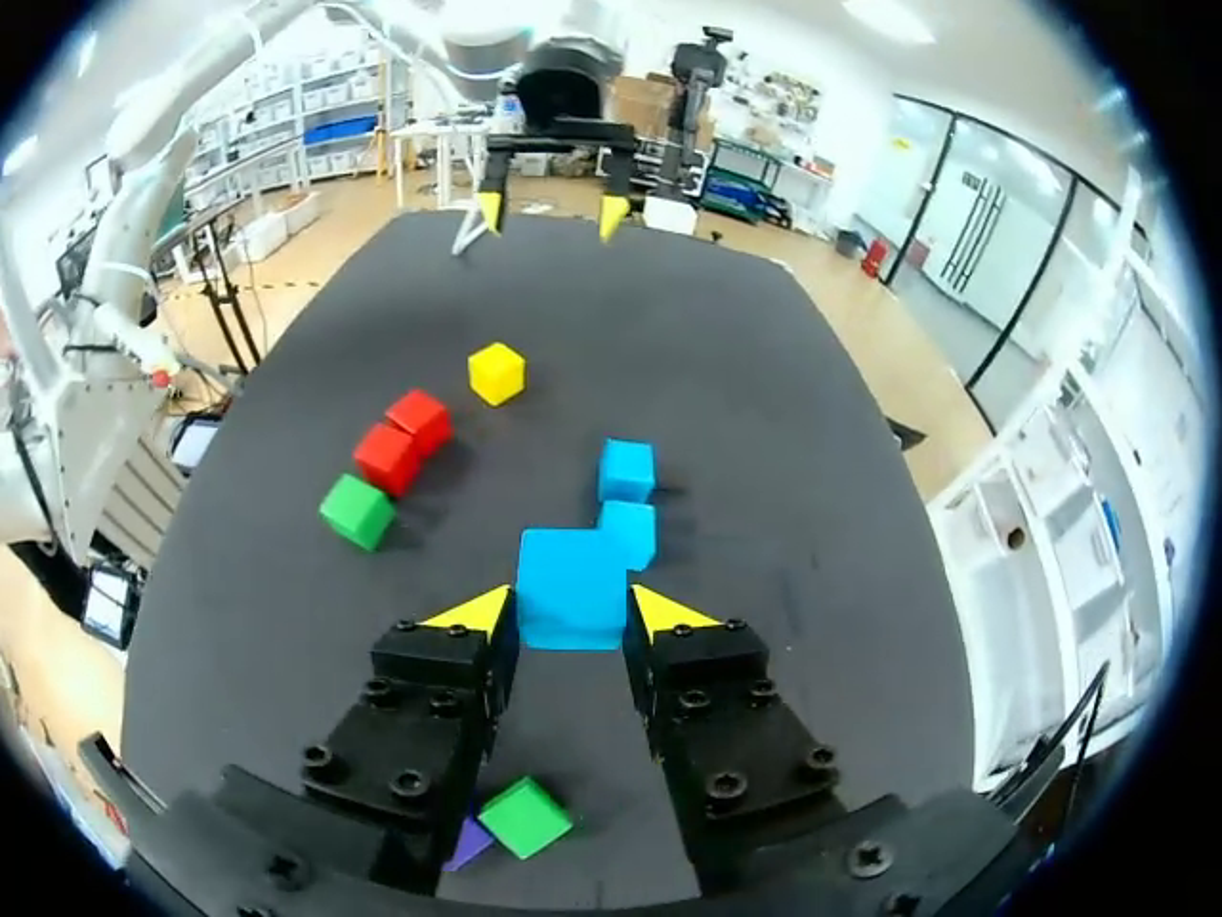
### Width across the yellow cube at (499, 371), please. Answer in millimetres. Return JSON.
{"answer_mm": 46}

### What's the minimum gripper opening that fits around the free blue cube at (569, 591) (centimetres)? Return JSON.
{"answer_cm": 2.9}

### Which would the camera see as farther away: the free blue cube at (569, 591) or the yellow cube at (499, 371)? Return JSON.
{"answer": "yellow cube"}

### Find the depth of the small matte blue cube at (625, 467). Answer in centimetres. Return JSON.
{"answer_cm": 24.8}

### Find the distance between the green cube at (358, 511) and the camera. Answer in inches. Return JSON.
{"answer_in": 7.9}

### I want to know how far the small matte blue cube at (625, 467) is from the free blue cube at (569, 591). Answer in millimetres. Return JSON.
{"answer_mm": 151}

